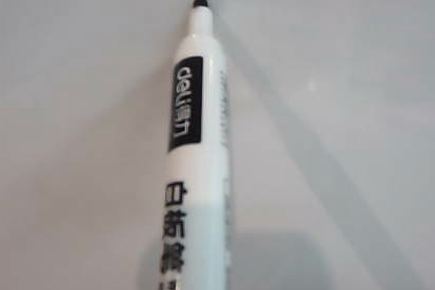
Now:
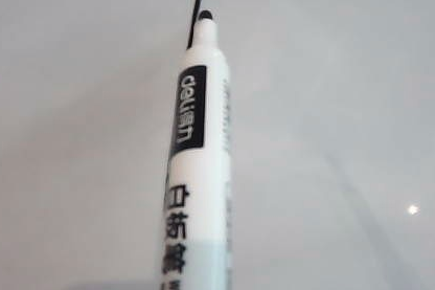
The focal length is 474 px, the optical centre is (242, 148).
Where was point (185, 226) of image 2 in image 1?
moved
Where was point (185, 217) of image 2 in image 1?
moved
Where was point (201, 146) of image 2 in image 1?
moved
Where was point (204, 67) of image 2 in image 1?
moved
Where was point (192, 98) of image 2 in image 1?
moved
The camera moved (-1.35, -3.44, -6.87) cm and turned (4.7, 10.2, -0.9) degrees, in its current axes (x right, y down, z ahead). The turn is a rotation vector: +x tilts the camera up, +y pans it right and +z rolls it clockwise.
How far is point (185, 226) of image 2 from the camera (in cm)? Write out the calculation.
In image 1: it moved, so can't triangulate
Depth ≈ 10.0 cm
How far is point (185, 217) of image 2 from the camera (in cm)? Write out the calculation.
In image 1: it moved, so can't triangulate
Depth ≈ 10.1 cm
